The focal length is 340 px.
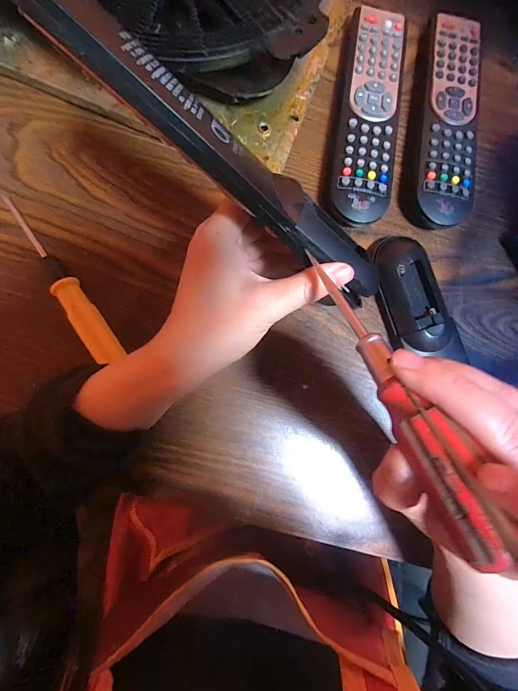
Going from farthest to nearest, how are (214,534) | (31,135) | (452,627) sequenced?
(214,534) > (31,135) > (452,627)

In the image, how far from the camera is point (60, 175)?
0.869 ft

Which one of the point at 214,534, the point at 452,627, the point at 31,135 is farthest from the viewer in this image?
the point at 214,534

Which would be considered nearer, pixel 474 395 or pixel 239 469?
pixel 474 395

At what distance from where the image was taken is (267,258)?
0.754 ft

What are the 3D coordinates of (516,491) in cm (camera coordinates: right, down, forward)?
(7.3, 4.1, 9.5)

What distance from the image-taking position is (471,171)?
10.62 inches

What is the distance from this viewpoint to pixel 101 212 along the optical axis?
0.880 ft

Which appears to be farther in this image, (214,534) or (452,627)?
(214,534)

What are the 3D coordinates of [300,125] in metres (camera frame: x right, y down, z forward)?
(0.035, -0.188, 0.284)

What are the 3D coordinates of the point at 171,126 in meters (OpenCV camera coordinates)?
(-0.034, -0.086, 0.132)

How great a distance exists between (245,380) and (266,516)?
0.106 metres

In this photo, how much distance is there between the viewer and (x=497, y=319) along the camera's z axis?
29.1cm

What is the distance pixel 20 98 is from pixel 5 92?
12 mm

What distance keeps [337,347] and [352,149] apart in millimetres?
159

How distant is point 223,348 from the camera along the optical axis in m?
0.185

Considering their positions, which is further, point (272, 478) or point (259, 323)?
point (272, 478)

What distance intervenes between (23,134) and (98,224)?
90 millimetres

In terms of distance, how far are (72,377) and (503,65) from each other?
451mm

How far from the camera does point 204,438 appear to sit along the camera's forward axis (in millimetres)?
265

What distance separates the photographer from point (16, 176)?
0.853 ft

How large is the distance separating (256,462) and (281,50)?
0.969ft

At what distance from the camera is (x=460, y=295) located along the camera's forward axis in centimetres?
29.0
